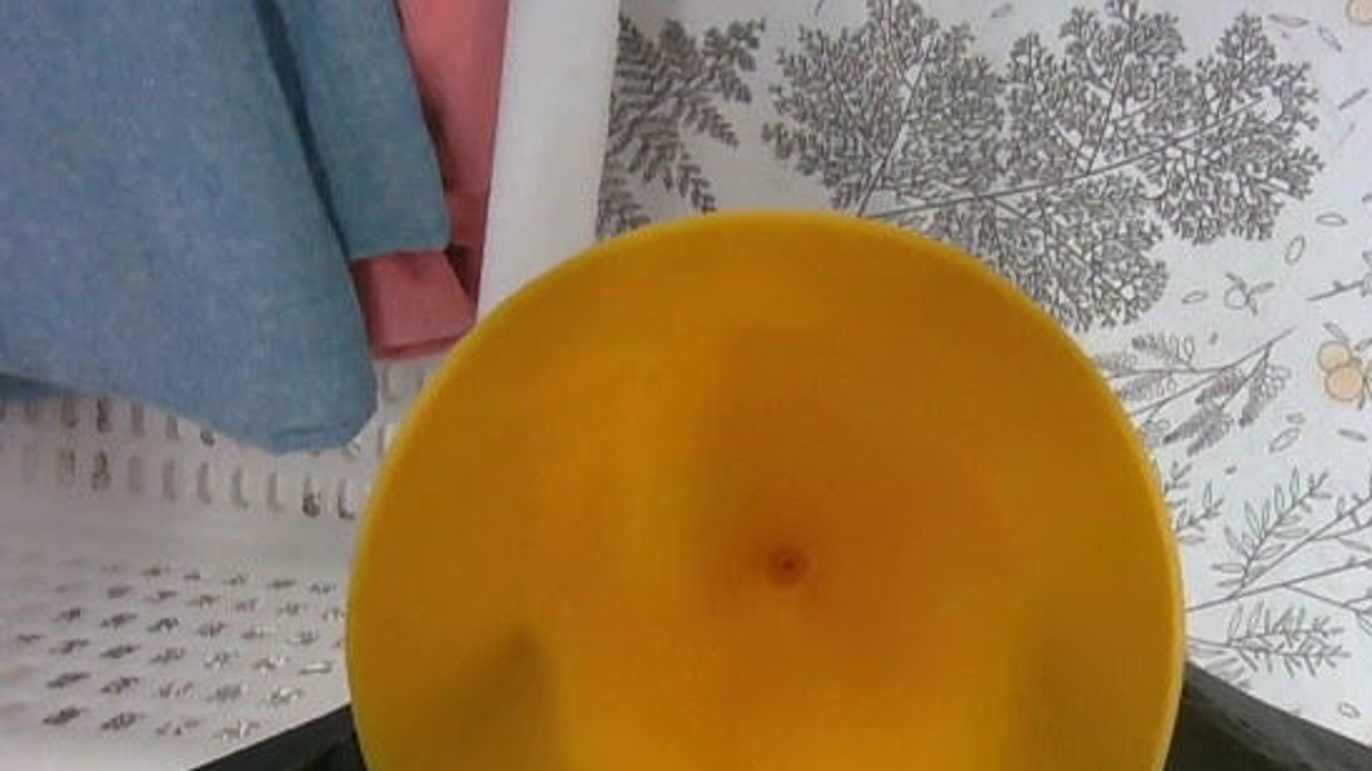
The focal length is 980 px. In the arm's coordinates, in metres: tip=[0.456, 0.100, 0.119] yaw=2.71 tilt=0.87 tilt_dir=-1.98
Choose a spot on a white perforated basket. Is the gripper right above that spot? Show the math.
White perforated basket: pixel (151, 672)
Spot straight below the gripper: (805, 651)
Offset right in the picture: about -0.132 m
Offset up in the picture: about -0.010 m
Picture right, in the arm's axes = (cos(yaw), sin(yaw)) = (cos(2.71), sin(2.71)) = (-0.908, 0.418)
Picture up, in the arm's axes = (-sin(yaw), cos(yaw)) = (-0.418, -0.908)
Move = offset right * picture right + offset up * picture up = -0.132 * (-0.908, 0.418) + (-0.010) * (-0.418, -0.908) = (0.124, -0.046) m
Target = tip + move = (0.456, 0.100) + (0.124, -0.046) = (0.580, 0.054) m
Length of the move = sqrt(0.124^2 + (-0.046)^2) = 0.132 m
Lined up (within 0.02 m)? 0.132 >= 0.02, so no
